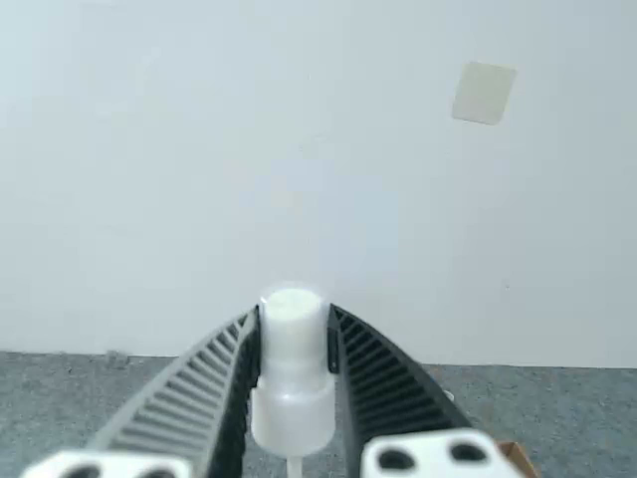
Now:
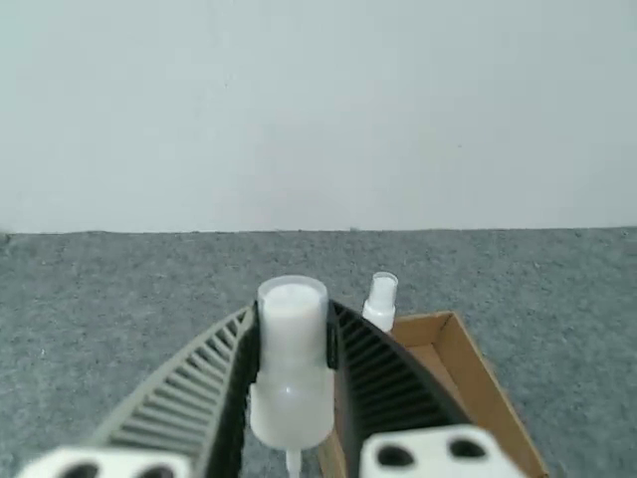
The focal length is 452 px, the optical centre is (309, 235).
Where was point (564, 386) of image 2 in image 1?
out of view
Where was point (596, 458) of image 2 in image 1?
out of view
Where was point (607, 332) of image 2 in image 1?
out of view
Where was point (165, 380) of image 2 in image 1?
on the gripper
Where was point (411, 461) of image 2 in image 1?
on the gripper
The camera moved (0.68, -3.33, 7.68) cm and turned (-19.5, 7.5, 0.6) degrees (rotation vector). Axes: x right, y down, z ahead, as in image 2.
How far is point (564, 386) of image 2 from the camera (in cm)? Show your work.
Match in image 1: out of view, so can't triangulate
Estimated depth ≈ 40.9 cm
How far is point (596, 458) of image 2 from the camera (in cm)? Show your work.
Match in image 1: out of view, so can't triangulate
Estimated depth ≈ 37.7 cm
